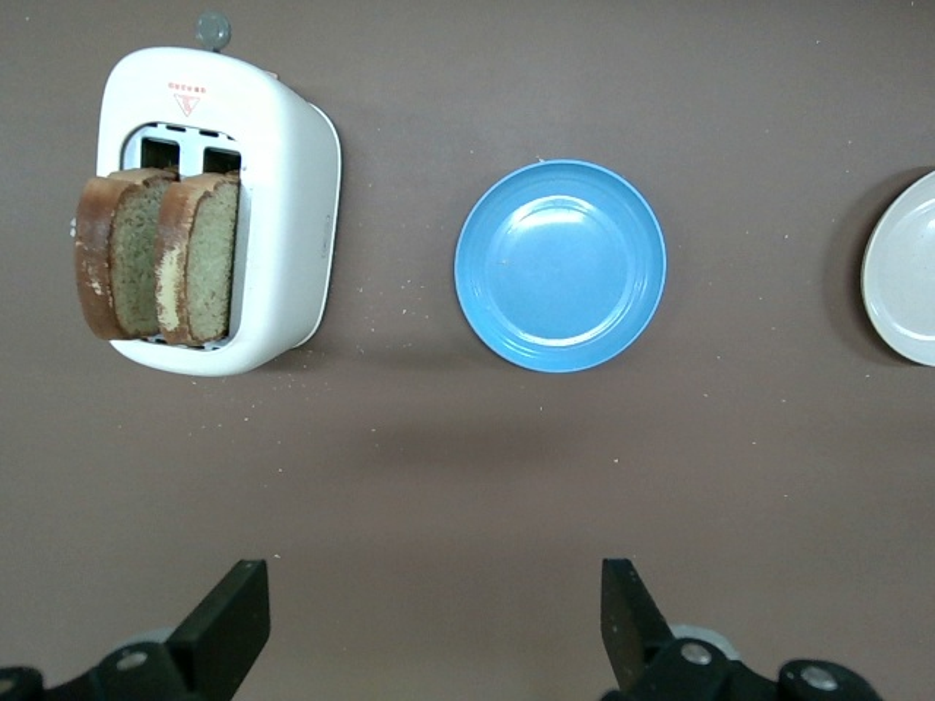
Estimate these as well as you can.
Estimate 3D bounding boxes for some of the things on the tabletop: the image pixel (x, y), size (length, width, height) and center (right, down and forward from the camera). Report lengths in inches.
- blue plate: [560, 266], [7.6, 7.6, 0.9], [3.5, -3.1, 21.4] in

